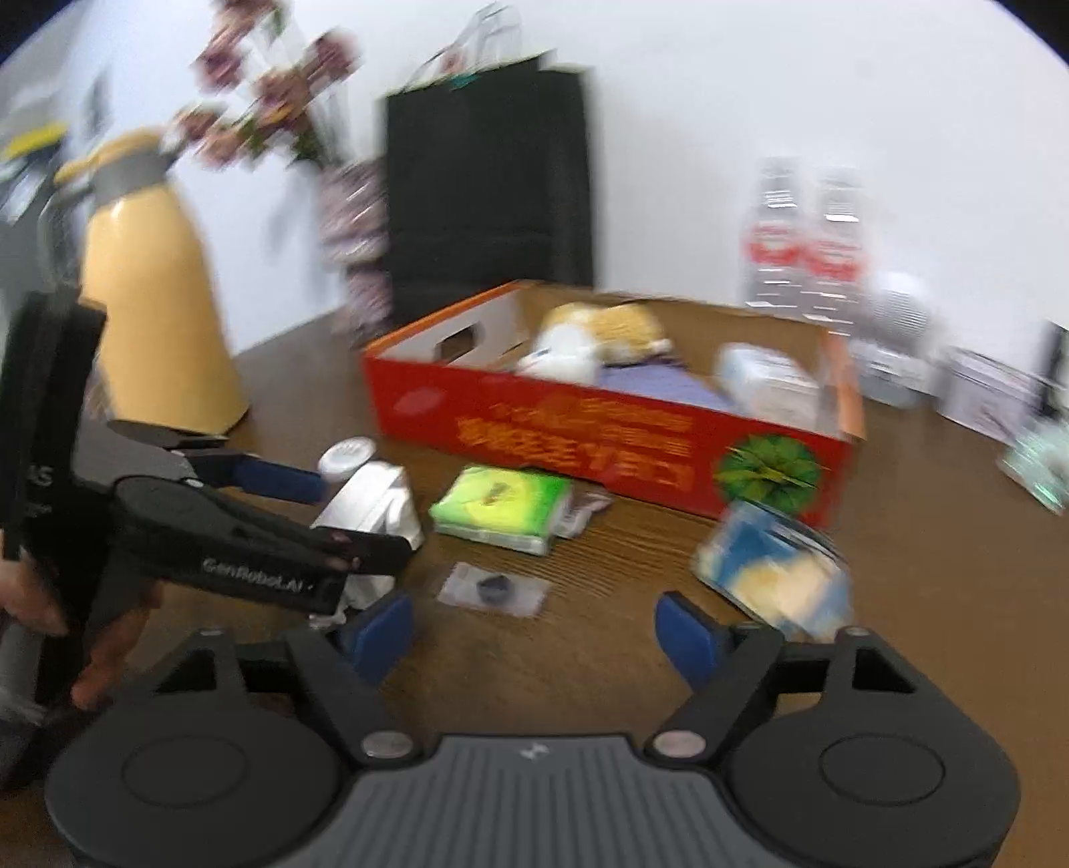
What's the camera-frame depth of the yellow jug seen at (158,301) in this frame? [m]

0.309

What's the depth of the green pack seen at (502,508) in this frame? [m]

0.260

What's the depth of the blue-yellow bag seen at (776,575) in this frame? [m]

0.203

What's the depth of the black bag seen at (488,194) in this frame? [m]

0.462

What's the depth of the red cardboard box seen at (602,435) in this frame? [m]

0.275

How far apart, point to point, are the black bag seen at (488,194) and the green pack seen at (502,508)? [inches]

14.9

